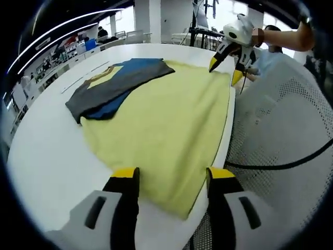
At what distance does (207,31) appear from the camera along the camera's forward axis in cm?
54.9

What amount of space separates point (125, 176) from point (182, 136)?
9.0 centimetres

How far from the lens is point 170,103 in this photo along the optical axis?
7.67 inches

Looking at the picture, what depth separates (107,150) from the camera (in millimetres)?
131

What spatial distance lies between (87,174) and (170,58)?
0.444 m

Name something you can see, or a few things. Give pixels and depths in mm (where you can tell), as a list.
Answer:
- bare forearm (283, 39)
- yellow template (166, 119): 169 mm
- white bench (47, 166)

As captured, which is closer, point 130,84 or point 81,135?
point 81,135

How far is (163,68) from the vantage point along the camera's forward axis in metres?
0.298

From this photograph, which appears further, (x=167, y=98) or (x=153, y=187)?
(x=167, y=98)

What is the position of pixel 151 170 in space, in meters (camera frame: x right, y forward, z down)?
(-0.024, 0.118, 0.056)

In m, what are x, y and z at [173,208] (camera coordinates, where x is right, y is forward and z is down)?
(0.002, 0.089, 0.090)

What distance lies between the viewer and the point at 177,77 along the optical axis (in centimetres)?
26.4

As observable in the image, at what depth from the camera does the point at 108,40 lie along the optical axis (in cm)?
176.4

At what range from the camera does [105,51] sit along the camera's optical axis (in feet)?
2.276

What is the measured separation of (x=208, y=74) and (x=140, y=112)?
22.6 cm

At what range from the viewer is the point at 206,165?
12.2 centimetres

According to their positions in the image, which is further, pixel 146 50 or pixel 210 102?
pixel 146 50

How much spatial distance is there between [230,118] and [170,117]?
10.5cm
